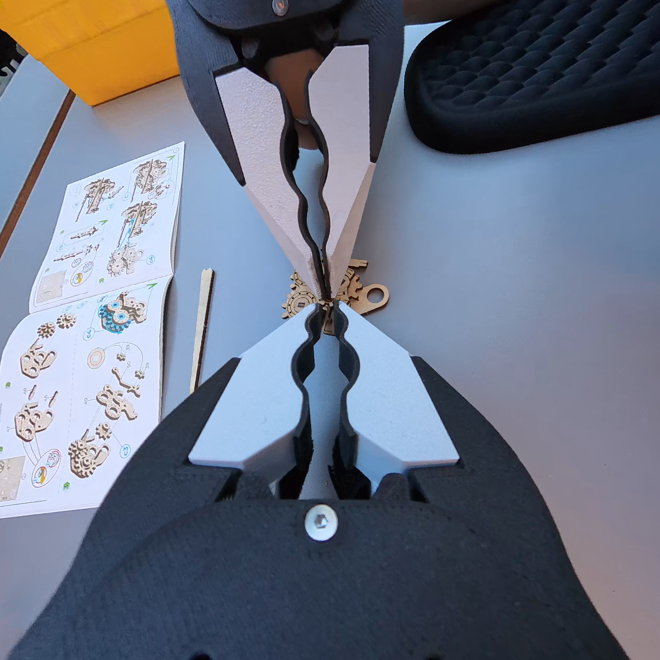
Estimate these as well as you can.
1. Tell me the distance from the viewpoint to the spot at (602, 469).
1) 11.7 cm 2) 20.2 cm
1
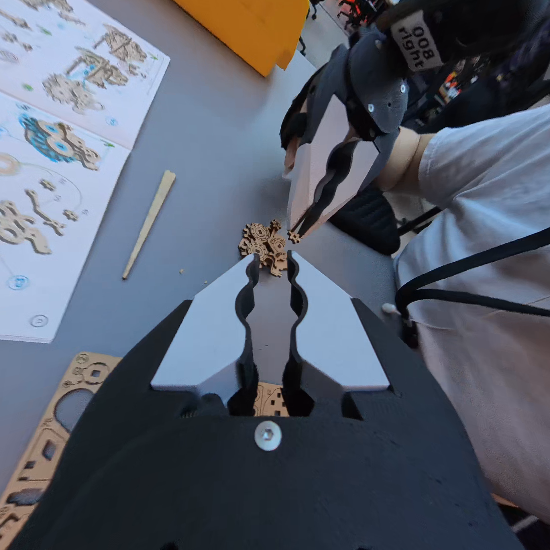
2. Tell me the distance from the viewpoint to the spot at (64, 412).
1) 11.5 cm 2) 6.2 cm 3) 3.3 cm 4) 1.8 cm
1
